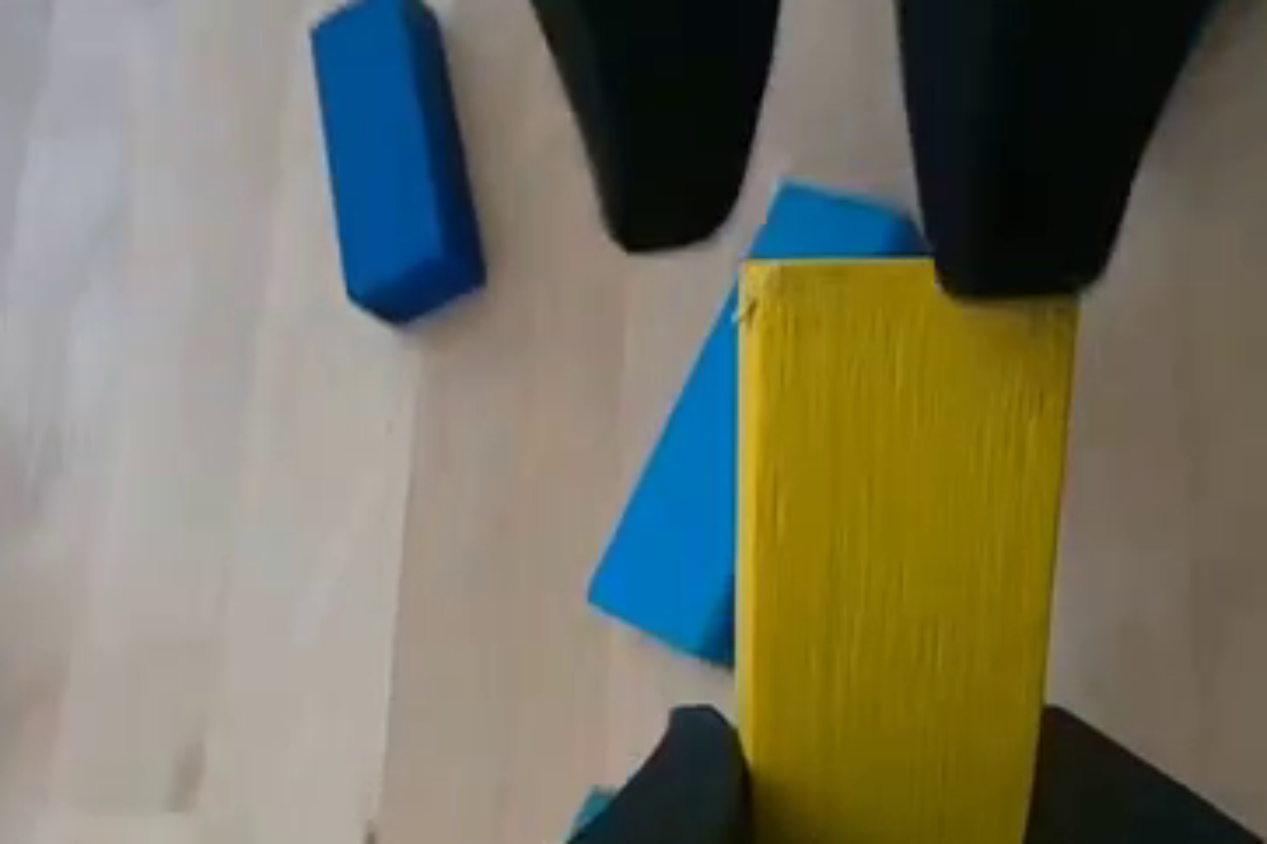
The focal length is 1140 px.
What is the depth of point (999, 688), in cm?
9.2
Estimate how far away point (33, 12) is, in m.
0.32
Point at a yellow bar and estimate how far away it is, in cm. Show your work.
Location: (904, 383)
Endpoints: (739, 688), (1040, 692)
Apparent span = √((1040 − 739)² + (692 − 688)²) = 301 px
Actual span ≈ 2.4 cm
Distance from the camera = focal length × actual span / apparent span = 1140 × 2.4 / 301 = 9.1 cm
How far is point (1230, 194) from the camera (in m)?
0.17
